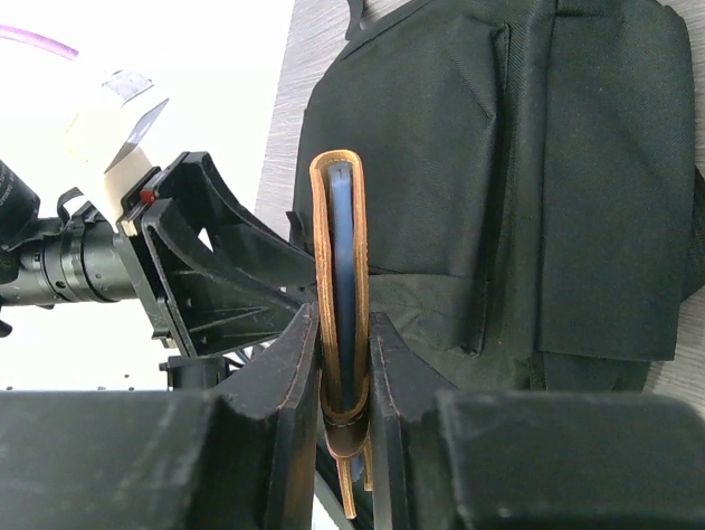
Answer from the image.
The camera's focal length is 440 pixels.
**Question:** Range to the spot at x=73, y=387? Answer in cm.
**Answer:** It's roughly 73.6 cm from the lens.

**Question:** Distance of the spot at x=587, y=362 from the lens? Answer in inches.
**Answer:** Depth: 8.2 in.

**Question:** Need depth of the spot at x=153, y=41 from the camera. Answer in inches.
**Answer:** Somewhere near 27.0 in.

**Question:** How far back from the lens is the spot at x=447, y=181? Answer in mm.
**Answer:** 256 mm.

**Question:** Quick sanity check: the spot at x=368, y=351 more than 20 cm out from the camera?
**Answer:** no

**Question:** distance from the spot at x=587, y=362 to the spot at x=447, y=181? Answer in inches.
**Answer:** Close to 4.8 in.

